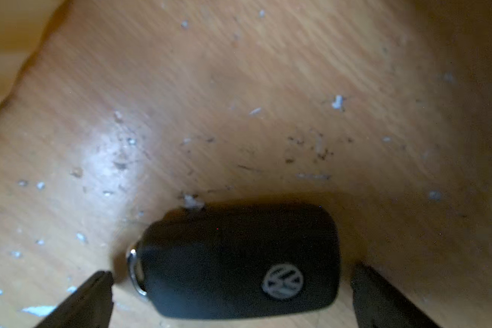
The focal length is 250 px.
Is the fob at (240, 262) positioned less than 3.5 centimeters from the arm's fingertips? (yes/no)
yes

